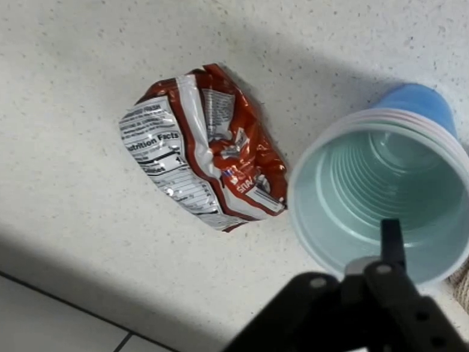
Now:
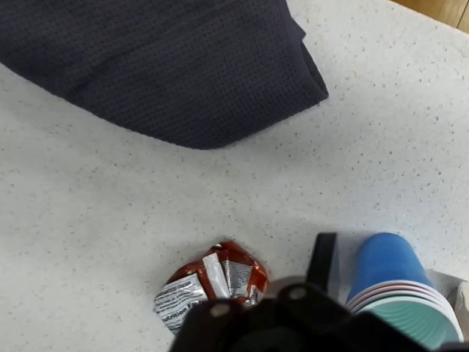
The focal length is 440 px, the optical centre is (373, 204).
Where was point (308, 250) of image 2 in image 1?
[315, 95]
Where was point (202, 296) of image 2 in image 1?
[174, 127]
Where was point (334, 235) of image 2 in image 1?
[349, 77]
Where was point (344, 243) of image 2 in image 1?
[361, 92]
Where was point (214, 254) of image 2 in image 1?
[192, 76]
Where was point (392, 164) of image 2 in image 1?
out of view
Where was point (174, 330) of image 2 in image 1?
[142, 165]
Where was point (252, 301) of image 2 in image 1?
[238, 147]
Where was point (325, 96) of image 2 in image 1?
out of view
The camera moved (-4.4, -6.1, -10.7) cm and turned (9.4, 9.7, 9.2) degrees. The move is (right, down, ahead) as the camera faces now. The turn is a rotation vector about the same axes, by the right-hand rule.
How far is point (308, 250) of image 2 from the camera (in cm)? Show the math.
Match in image 1: (315, 95)
Lens distortion: small
Corrected for the turn = (315, 95) rotated by (-9.4, -9.7, -9.2) degrees = (228, 183)
Parallax in x = 228 - 308 = -80 px
Pixels from centre = 228 - 373 = -145 px
Depth = (focal length * move right - pixels from centre * move ahead) / parallax = (440 * (-4.4) - (-145) * (-10.7)) / (-80) = (-1936 - 1551.5) / (-80) = -3487.5 / (-80) = 43.6 cm
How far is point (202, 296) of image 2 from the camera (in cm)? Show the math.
Match in image 1: (174, 127)
Lens distortion: small
Corrected for the turn = (174, 127) rotated by (-9.4, -9.7, -9.2) degrees = (74, 238)
Parallax in x = 74 - 202 = -128 px
Pixels from centre = 74 - 373 = -299 px
Depth = (focal length * move right - pixels from centre * move ahead) / parallax = (440 * (-4.4) - (-299) * (-10.7)) / (-128) = (-1936 - 3199.3) / (-128) = -5135.3 / (-128) = 40.1 cm
